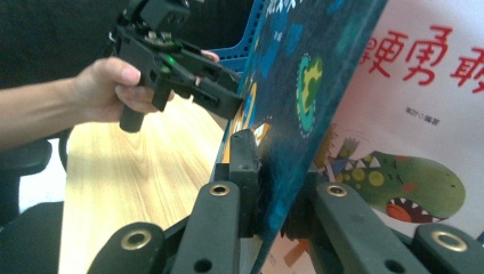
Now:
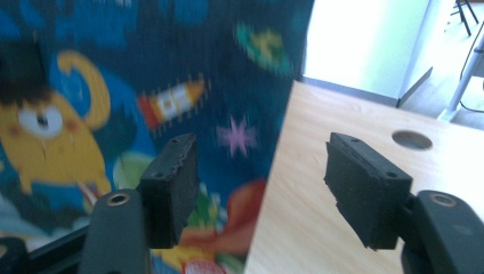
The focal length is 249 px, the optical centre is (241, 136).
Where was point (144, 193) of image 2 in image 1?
on the gripper
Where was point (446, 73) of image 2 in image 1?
out of view
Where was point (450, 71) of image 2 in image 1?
out of view
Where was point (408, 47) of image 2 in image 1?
out of view
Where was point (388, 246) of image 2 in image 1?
on the gripper
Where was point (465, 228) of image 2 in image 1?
on the gripper
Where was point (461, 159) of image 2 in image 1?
out of view
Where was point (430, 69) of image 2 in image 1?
out of view
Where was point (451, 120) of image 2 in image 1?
out of view
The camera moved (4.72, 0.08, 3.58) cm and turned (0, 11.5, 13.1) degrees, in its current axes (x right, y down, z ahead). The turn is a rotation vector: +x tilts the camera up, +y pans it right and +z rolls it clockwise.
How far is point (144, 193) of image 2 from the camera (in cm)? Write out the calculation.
In image 1: it moves with the camera, so can't triangulate
Depth ≈ 6.9 cm
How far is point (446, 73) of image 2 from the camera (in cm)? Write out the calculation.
In image 1: out of view, so can't triangulate
Depth ≈ 205.2 cm
